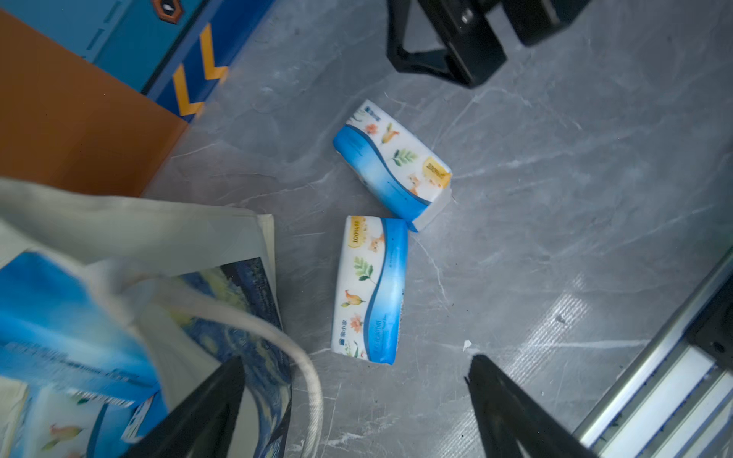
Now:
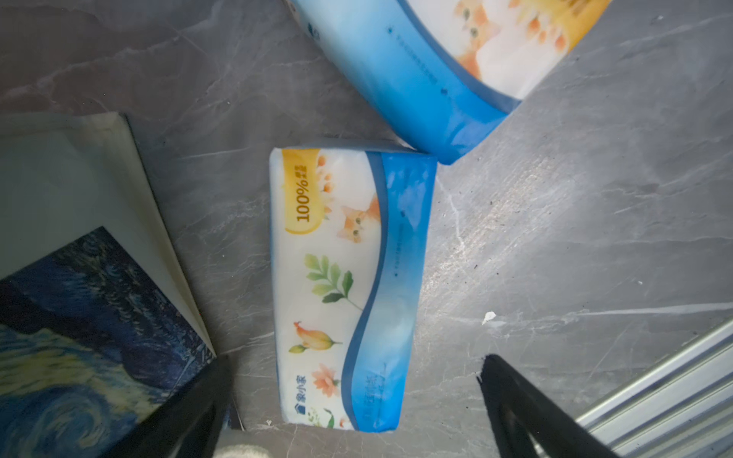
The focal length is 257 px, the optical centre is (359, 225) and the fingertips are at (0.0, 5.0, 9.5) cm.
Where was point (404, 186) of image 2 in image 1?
[393, 229]
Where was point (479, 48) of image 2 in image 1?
[416, 187]
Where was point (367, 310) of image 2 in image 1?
[378, 284]
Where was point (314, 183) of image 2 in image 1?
[361, 227]
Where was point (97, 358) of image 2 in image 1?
[249, 309]
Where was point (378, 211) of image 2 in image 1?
[383, 238]
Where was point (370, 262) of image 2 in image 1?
[380, 261]
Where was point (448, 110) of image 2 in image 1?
[408, 204]
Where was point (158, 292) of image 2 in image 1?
[274, 295]
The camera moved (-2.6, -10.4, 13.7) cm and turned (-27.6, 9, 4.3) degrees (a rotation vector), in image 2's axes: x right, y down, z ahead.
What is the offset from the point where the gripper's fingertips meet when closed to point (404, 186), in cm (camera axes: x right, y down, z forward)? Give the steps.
Match in image 1: (393, 229)
Lens distortion: small
Without the rotation = (393, 229) rotated by (27.6, -9, -4.3) degrees = (348, 95)
Disparity in y = 95 - 186 = -91 px
Pixels from centre = 95 - 225 = -130 px
Depth = (focal length * move down - pixels from centre * move ahead) / disparity = (257 * (-10.4) - (-130) * 13.7) / (-91) = (-2672.8 - (-1781)) / (-91) = -891.8 / (-91) = 9.8 cm
Right of the camera = (x - centre x) * depth / focal length = (404 - 359) * 9.8 / 257 = 1.7 cm
Down from the camera = (y - centre y) * depth / focal length = (186 - 225) * 9.8 / 257 = -1.5 cm
Offset = (right, down, depth) - fingertips = (1.7, -1.5, 9.8) - (0.0, 5.0, 9.5) = (1.7, -6.5, 0.3) cm
Between the fingers? no
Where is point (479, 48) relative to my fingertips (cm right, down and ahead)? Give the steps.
Match in image 1: (416, 187)
Lens distortion: small
Without the rotation = (416, 187) rotated by (27.6, -9, -4.3) degrees = (373, 37)
Disparity in x = 373 - 479 = -106 px
Pixels from centre = 373 - 359 = 14 px
Depth = (focal length * move right - pixels from centre * move ahead) / disparity = (257 * (-2.6) - 14 * 13.7) / (-106) = (-668.2 - 191.8) / (-106) = -860 / (-106) = 8.1 cm
Right of the camera: about 3.8 cm
Down from the camera: about -5.2 cm
Offset = (right, down, depth) - fingertips = (3.8, -5.2, 8.1) - (0.0, 5.0, 9.5) = (3.8, -10.2, -1.4) cm
Between the fingers? no
